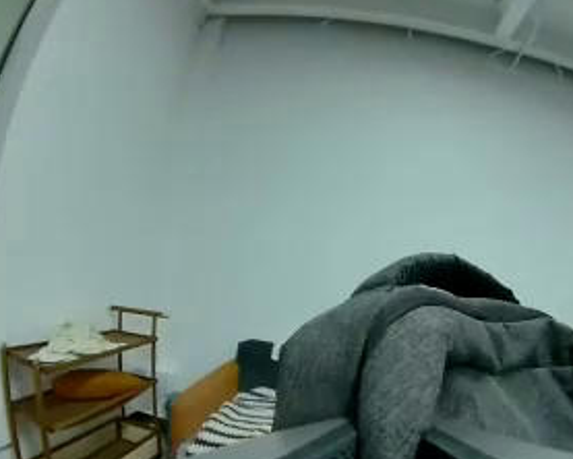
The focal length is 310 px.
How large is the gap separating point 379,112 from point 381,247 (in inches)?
37.82

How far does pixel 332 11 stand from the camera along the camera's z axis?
83.67 inches

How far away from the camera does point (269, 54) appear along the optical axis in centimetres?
235.9

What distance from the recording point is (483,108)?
1942 mm

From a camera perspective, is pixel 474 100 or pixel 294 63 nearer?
pixel 474 100

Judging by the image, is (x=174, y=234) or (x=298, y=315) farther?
(x=174, y=234)

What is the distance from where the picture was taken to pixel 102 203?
1.85 m

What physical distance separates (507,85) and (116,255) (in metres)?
2.98

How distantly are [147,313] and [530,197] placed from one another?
261.8 centimetres

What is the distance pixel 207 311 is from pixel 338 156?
4.538 ft

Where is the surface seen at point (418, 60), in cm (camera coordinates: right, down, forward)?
(90.9, -130.7, 210.3)

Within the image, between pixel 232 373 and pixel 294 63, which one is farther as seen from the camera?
pixel 294 63

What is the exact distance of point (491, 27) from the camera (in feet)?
5.97

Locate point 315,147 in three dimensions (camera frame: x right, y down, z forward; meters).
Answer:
(0.183, -0.565, 2.173)

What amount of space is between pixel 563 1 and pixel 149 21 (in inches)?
107.50

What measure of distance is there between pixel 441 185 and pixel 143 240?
2.14 meters

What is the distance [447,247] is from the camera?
1865 millimetres

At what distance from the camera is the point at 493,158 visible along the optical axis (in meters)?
1.88

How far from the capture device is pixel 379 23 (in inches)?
87.15

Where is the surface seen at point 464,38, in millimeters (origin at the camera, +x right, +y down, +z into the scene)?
(1215, -1503, 1944)

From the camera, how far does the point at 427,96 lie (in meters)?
2.05
